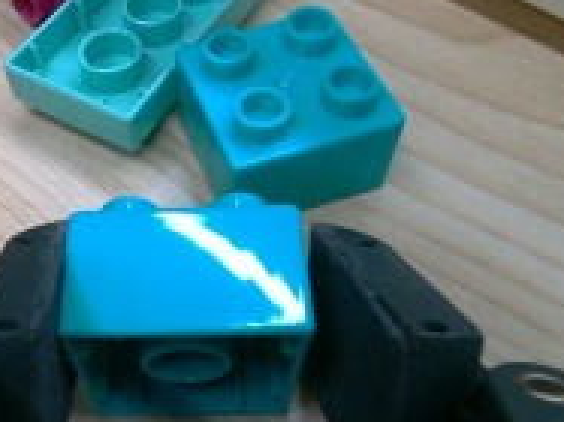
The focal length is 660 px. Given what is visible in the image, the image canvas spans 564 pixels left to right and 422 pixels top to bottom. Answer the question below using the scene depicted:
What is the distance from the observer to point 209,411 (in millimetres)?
92

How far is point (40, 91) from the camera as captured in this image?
12.6cm

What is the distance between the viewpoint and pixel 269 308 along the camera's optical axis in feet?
0.262

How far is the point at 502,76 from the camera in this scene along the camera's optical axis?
153mm

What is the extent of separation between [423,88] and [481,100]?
1.1 centimetres

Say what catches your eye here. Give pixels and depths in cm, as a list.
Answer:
- long mint plate (149, 22): 13.7 cm
- cyan brick (185, 290): 8.0 cm
- teal brick (288, 107): 11.2 cm

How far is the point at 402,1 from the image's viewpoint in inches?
6.53

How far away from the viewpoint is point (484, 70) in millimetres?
154

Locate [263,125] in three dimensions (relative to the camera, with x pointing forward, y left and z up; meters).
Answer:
(0.110, 0.003, 0.014)

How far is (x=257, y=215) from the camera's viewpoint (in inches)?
3.46

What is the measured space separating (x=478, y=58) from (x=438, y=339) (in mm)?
99

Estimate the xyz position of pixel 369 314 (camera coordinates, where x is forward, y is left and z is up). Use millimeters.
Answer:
(80, -10, -12)

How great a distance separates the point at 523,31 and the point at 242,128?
0.268ft

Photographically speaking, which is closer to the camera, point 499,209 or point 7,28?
point 499,209

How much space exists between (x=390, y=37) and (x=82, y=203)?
7.9cm

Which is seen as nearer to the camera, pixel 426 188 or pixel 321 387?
pixel 321 387

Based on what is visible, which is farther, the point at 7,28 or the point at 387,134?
the point at 7,28

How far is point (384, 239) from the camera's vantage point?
12.7cm
